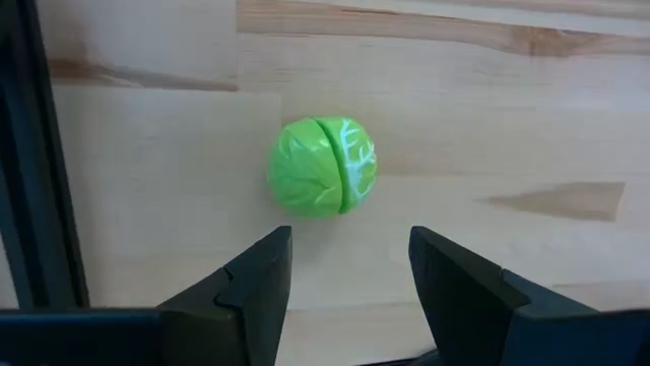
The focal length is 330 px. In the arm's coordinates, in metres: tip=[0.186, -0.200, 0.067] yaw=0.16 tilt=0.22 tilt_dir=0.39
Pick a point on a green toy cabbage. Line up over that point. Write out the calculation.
Green toy cabbage: at (322, 168)
Spot straight below the gripper: (328, 199)
Gap right in the image ≈ -0.003 m
Gap up in the image ≈ 0.015 m
Image right, in the arm's axes = (cos(yaw), sin(yaw)) = (cos(0.16), sin(0.16)) = (0.987, 0.159)
Image up, in the arm's axes = (-sin(yaw), cos(yaw)) = (-0.159, 0.987)
Move = gap right × image right + gap up × image up = -0.003 × (0.987, 0.159) + 0.015 × (-0.159, 0.987) = (-0.005, 0.014) m
New position = tip + move = (0.186, -0.200) + (-0.005, 0.014) = (0.181, -0.186) m
Distance to move = √((-0.005)² + 0.014²) = 0.015 m
Lined up before the move (within 0.02 m)? 0.015 < 0.02, so yes
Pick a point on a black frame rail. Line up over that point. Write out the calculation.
Black frame rail: at (30, 153)
Spot straight below the gripper: (328, 199)
Gap right in the image ≈ -0.130 m
Gap up in the image ≈ 0.022 m
Image right, in the arm's axes = (cos(yaw), sin(yaw)) = (cos(0.16), sin(0.16)) = (0.987, 0.159)
Image up, in the arm's axes = (-sin(yaw), cos(yaw)) = (-0.159, 0.987)
Move = gap right × image right + gap up × image up = -0.130 × (0.987, 0.159) + 0.022 × (-0.159, 0.987) = (-0.132, 0.001) m
New position = tip + move = (0.186, -0.200) + (-0.132, 0.001) = (0.054, -0.199) m
Distance to move = √((-0.132)² + 0.001²) = 0.132 m
Lined up before the move (within 0.02 m)? 0.132 ≥ 0.02, so no
